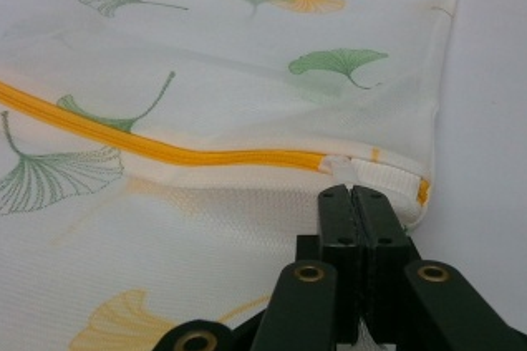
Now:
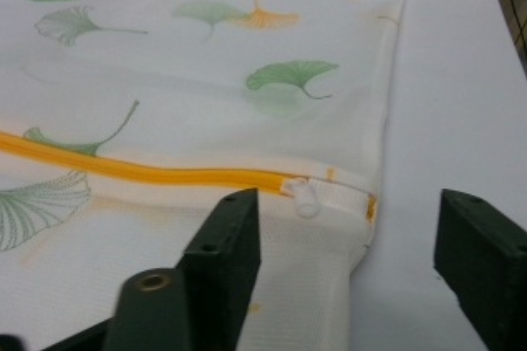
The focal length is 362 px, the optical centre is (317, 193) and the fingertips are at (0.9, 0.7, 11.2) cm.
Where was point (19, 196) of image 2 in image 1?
[49, 161]
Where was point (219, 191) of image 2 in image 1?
[257, 170]
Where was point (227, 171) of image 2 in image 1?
[266, 152]
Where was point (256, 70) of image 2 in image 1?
[299, 56]
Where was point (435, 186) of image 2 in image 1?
[493, 186]
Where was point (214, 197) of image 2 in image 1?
[251, 178]
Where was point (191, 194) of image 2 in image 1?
[227, 174]
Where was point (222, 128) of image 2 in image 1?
[263, 113]
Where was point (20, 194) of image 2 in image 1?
[51, 160]
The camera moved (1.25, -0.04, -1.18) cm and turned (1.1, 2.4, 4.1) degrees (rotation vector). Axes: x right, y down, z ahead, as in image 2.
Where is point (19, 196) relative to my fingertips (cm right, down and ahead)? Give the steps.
Same point in image 1: (49, 161)
Lens distortion: small
Without the rotation = (49, 161) rotated by (-1.1, -2.4, -4.1) degrees = (24, 187)
Shift in y = 187 - 196 = -9 px, too small to triangulate
Depth ≈ 14.4 cm
Right of the camera = (x - centre x) · depth / focal length = (19 - 317) · 14.4 / 362 = -11.9 cm
Down from the camera = (y - centre y) · depth / focal length = (196 - 193) · 14.4 / 362 = 0.1 cm
Offset = (right, down, depth) - fingertips = (-11.9, 0.1, 14.4) - (0.9, 0.7, 11.2) = (-12.8, -0.6, 3.2) cm
Between the fingers? no
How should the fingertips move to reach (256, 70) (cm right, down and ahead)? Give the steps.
Same point in image 1: (299, 56)
Lens distortion: small
Without the rotation = (299, 56) rotated by (-1.1, -2.4, -4.1) degrees = (274, 66)
Shift in x = 274 - 256 = 18 px
Pixels from centre = 274 - 317 = -43 px
Depth = (focal length · move right - pixels from centre · move ahead) / shift = (362 · 1.25 - (-43) · (-1.18)) / 18 = (452.5 - 50.74) / 18 = 401.76 / 18 = 22.3 cm
Right of the camera = (x - centre x) · depth / focal length = (256 - 317) · 22.3 / 362 = -3.8 cm
Down from the camera = (y - centre y) · depth / focal length = (70 - 193) · 22.3 / 362 = -7.6 cm
Offset = (right, down, depth) - fingertips = (-3.8, -7.6, 22.3) - (0.9, 0.7, 11.2) = (-4.7, -8.3, 11.1) cm
Between the fingers? no
